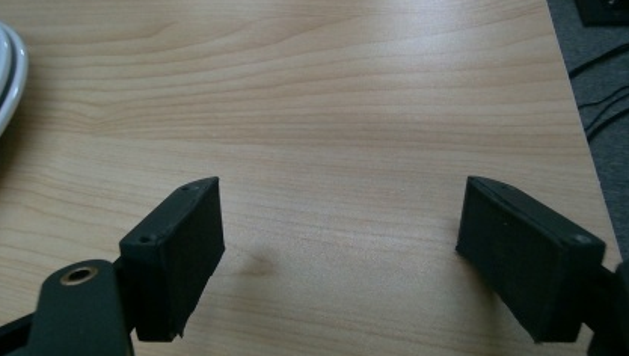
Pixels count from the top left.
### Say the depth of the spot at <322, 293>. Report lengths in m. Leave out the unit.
0.103

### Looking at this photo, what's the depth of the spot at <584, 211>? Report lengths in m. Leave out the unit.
0.103

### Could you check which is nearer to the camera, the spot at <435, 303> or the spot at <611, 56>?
spot at <435, 303>

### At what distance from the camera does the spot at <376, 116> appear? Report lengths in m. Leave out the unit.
0.135

